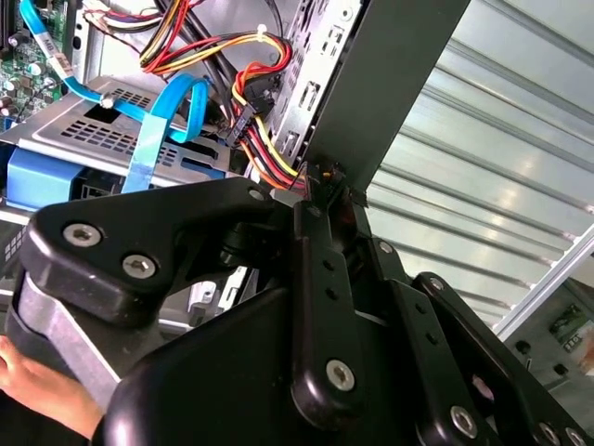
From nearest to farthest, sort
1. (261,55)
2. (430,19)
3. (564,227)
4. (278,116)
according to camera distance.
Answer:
(430,19) < (278,116) < (261,55) < (564,227)

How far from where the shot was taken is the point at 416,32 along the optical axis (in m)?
0.142

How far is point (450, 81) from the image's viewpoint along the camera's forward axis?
334mm

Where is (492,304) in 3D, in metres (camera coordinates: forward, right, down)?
(0.505, 0.273, 0.115)

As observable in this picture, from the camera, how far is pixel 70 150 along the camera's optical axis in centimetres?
17.9

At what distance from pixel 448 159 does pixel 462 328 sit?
0.308 m

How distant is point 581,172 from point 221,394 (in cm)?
48.6

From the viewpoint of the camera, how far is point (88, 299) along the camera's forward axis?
66 millimetres

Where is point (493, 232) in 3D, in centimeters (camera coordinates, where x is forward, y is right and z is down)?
(43.6, 23.6, 1.4)

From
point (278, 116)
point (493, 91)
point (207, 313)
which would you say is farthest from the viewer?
point (493, 91)

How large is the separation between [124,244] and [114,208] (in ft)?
0.039

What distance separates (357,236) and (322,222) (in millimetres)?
20

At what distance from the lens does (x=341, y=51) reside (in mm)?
147

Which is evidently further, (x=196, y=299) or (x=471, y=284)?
(x=471, y=284)

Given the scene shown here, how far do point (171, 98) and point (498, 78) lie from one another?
320mm

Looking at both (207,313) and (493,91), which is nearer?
(207,313)

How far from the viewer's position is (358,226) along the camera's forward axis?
133 millimetres

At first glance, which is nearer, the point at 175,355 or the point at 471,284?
the point at 175,355

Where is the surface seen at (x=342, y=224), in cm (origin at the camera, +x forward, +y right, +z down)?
(14.3, 1.8, 0.1)

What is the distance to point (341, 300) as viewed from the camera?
8.4cm

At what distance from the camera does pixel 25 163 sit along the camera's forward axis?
0.170m

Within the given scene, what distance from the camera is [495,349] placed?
0.320ft

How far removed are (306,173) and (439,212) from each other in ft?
1.002
